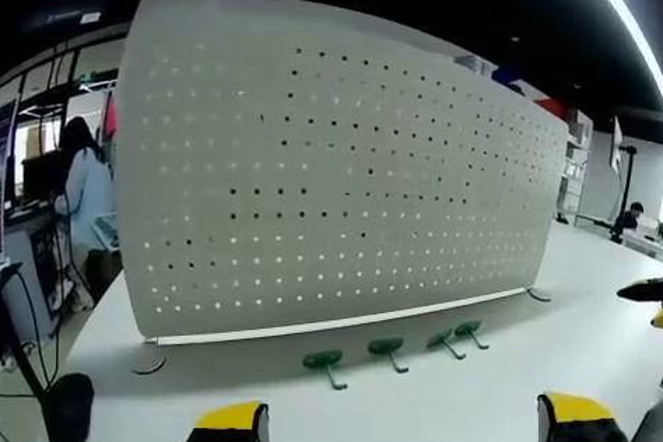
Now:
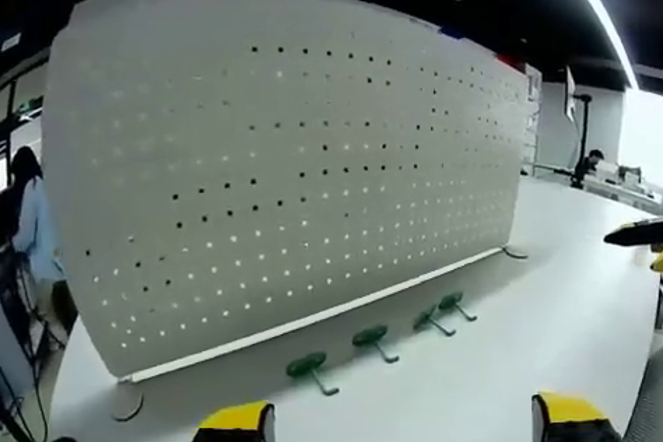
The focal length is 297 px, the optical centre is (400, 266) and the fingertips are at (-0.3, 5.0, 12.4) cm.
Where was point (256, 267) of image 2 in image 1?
[294, 267]
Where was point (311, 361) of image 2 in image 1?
[327, 357]
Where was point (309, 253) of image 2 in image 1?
[343, 263]
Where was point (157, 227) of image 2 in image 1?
[212, 213]
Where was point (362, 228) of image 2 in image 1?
[395, 249]
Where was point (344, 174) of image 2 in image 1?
[385, 198]
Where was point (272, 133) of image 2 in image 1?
[324, 151]
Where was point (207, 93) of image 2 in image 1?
[270, 105]
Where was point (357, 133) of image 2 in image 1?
[401, 162]
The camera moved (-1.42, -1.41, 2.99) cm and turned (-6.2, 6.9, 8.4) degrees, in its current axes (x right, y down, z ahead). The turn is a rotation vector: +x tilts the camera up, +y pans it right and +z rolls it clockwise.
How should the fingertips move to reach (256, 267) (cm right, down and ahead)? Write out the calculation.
Same point in image 1: (294, 267)
Lens distortion: small
Corrected for the turn = (294, 267) rotated by (6.2, -6.9, -8.4) degrees = (250, 253)
Parallax in y = 253 − 267 = -14 px
Pixels from centre = 253 − 266 = -13 px
Depth = (focal length × move down − pixels from centre × move ahead) / parallax = (297 × (-1.41) − (-13) × 2.99) / (-14) = (-418.77 − (-38.87)) / (-14) = -379.9 / (-14) = 27.1 cm
Right of the camera ≈ -14.4 cm
Down from the camera ≈ 0.2 cm
From the fingertips = (right, down, depth) − fingertips = (-14.4, 0.2, 27.1) − (-0.3, 5.0, 12.4) = (-14.1, -4.8, 14.7) cm
Between the fingers? no
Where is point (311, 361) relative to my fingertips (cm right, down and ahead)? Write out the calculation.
Same point in image 1: (327, 357)
Lens distortion: small
Corrected for the turn = (327, 357) rotated by (6.2, -6.9, -8.4) degrees = (303, 338)
Parallax in y = 338 − 361 = -23 px
Pixels from centre = 338 − 266 = 72 px
Depth = (focal length × move down − pixels from centre × move ahead) / parallax = (297 × (-1.41) − 72 × 2.99) / (-23) = (-418.77 − 215.28) / (-23) = -634.05 / (-23) = 27.6 cm
Right of the camera ≈ -9.0 cm
Down from the camera ≈ 9.5 cm
From the fingertips = (right, down, depth) − fingertips = (-9.0, 9.5, 27.6) − (-0.3, 5.0, 12.4) = (-8.7, 4.5, 15.2) cm
Between the fingers? no
